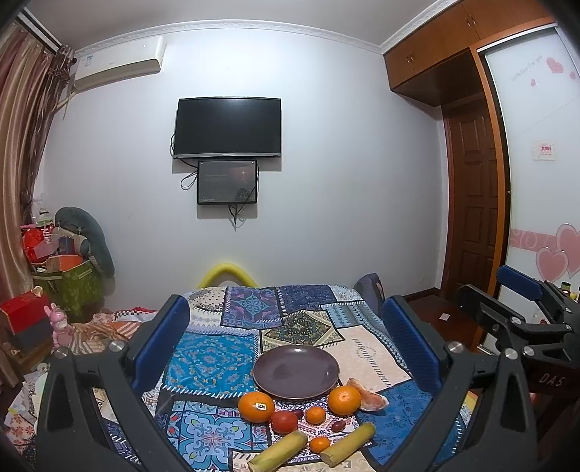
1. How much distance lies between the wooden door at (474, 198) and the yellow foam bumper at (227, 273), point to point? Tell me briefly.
Around 2191 mm.
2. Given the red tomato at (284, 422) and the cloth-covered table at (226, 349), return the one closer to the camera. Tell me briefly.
Closer: the red tomato
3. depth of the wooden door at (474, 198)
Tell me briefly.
Roughly 1590 mm from the viewpoint.
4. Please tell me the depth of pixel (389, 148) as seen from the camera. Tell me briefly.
About 1758 mm from the camera.
